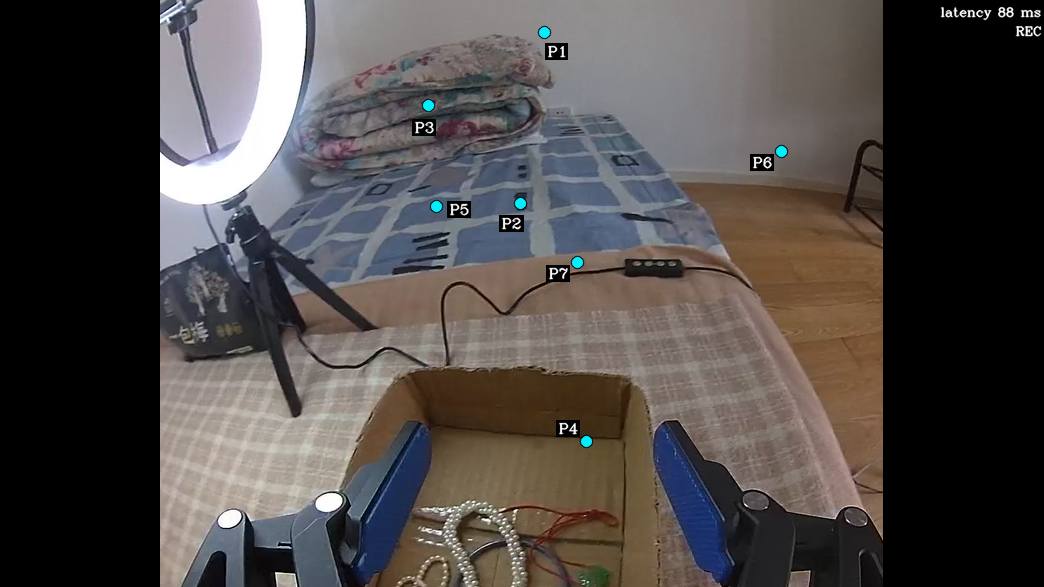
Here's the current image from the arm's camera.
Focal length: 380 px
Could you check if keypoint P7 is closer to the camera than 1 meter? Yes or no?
Yes.
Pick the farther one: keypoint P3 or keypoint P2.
Looks like keypoint P3.
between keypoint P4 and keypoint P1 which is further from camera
The farther one is keypoint P1.
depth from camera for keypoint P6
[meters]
Looks like 1.289 meters.
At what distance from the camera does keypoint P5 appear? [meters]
Maybe 0.702 meters.
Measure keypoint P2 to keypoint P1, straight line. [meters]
Best guess: 0.929 meters.
